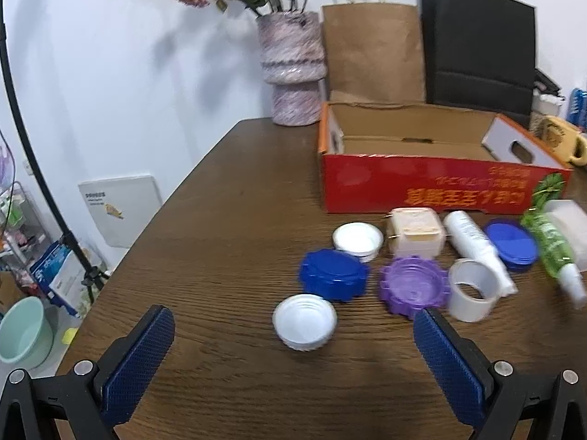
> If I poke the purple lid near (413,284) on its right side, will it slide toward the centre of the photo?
yes
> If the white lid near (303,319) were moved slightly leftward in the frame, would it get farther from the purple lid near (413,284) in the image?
yes
